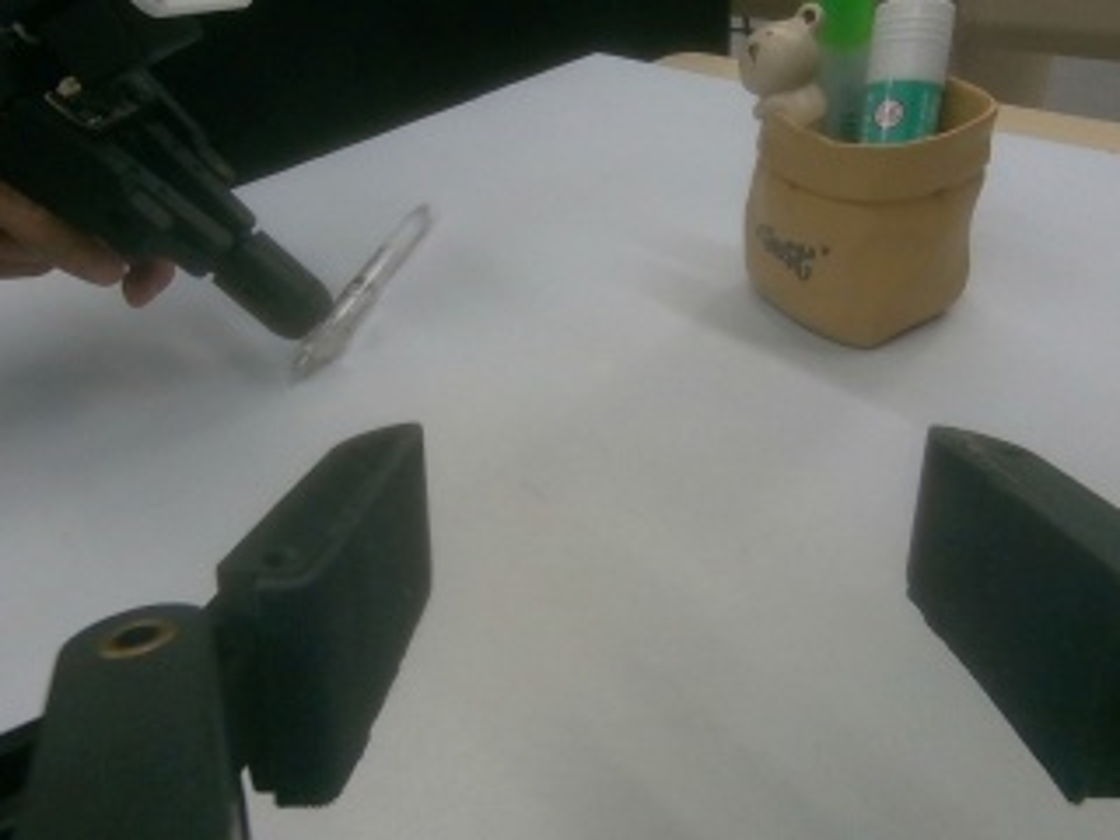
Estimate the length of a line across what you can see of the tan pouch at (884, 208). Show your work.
True size ≈ 7.4 cm
Opposite edges: (754, 185), (967, 224)
Size in pixels = √((967 − 754)² + (224 − 185)²) = 217 px
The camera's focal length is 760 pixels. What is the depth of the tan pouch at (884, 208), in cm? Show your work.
Depth = focal length × true size / size in pixels = 760 × 7.4 / 217 = 25.9 cm
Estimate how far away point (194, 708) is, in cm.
5.5
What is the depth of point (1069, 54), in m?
1.365
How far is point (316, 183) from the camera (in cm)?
46.6
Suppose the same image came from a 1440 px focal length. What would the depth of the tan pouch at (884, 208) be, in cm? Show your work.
Depth = focal length × true size / size in pixels = 1440 × 7.4 / 217 = 49.1 cm
